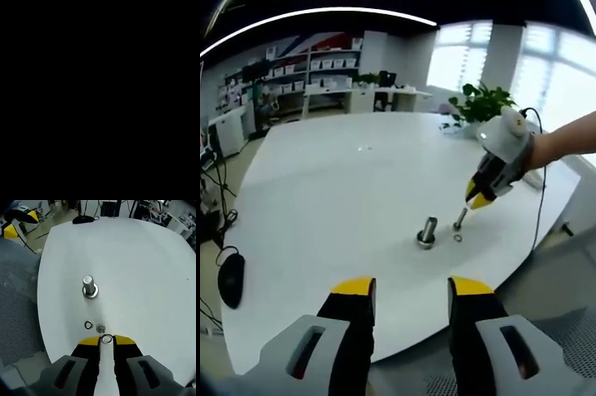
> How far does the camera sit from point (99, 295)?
20 centimetres
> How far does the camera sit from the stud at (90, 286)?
15 centimetres
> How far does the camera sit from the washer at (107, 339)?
12 centimetres
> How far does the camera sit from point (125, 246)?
25 centimetres
